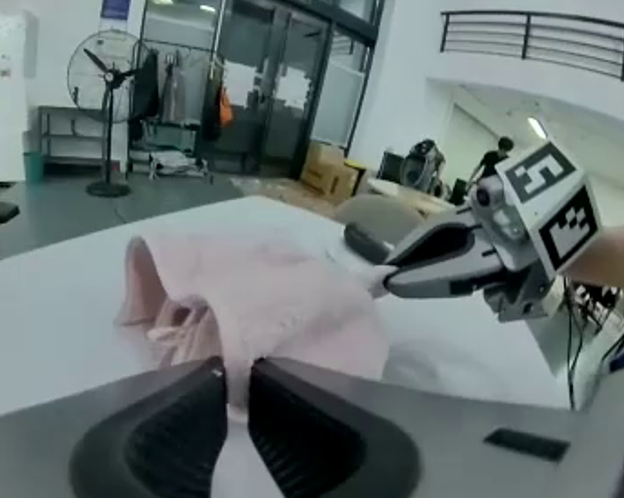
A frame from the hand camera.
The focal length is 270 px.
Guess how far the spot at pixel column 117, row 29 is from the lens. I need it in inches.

70.7

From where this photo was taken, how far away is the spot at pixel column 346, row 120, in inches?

175.9

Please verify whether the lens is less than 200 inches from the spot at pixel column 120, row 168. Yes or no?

yes

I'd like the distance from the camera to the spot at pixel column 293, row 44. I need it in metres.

3.295

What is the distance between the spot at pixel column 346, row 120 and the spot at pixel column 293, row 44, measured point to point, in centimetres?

156.6

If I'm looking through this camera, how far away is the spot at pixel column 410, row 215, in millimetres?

787

